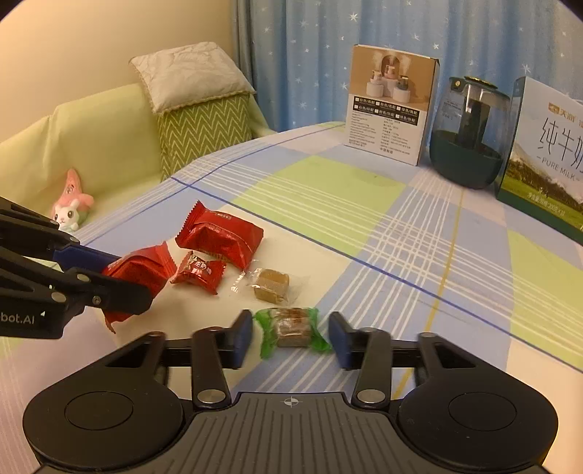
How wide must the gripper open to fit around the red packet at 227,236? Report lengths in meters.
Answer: 0.03
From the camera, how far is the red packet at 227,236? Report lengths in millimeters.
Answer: 200
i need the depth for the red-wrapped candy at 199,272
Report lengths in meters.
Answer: 0.19
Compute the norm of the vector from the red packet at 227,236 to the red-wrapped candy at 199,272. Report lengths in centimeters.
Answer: 3
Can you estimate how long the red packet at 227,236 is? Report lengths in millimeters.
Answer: 60
